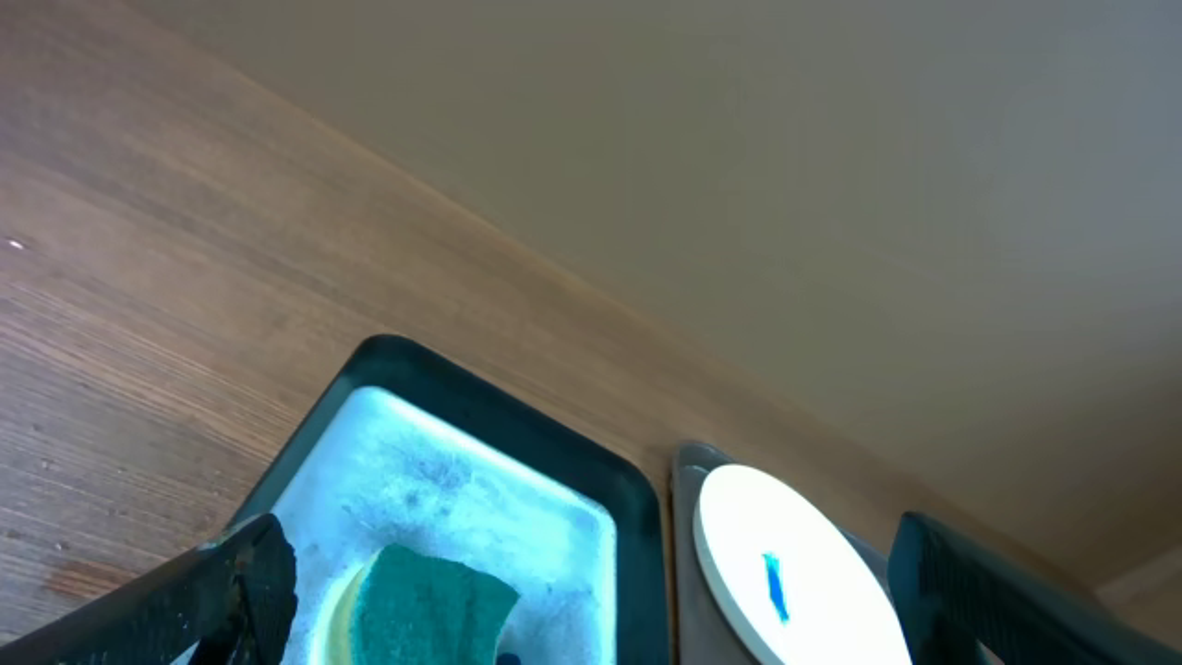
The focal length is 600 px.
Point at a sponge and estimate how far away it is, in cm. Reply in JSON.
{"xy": [420, 612], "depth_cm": 22.0}
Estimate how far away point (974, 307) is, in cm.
66.6
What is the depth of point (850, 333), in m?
0.682
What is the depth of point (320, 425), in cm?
28.4
